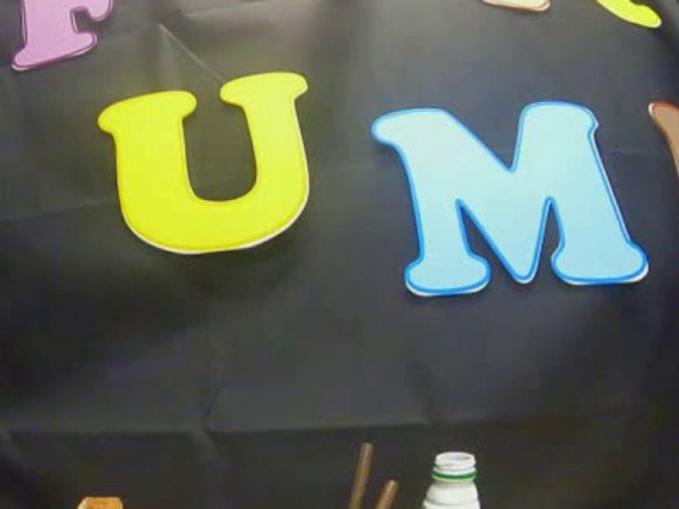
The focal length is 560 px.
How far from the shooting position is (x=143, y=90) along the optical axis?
0.81 metres

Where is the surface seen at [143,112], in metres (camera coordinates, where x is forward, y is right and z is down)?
(0.793, -0.270, -0.256)

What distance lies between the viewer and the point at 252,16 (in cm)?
84.2

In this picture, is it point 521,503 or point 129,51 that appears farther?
point 129,51

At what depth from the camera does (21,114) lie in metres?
0.80

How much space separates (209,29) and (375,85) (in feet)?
0.92

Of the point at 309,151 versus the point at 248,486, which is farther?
the point at 309,151

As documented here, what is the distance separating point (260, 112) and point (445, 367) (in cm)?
46.1

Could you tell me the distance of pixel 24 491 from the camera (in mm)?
646

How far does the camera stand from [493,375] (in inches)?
27.26

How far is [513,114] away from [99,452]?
2.708ft

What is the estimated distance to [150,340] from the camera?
0.71m

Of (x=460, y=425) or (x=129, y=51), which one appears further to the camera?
(x=129, y=51)

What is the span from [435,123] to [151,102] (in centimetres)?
41.3

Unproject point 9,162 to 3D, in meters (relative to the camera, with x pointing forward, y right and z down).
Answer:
(0.769, -0.495, -0.196)

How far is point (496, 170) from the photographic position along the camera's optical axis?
0.76 meters

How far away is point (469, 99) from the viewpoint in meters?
0.78

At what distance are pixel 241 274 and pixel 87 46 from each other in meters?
0.53

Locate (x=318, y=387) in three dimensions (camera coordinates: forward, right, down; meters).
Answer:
(0.689, -0.024, 0.189)

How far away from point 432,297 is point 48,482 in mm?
619

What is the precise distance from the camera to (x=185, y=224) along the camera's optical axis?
745mm
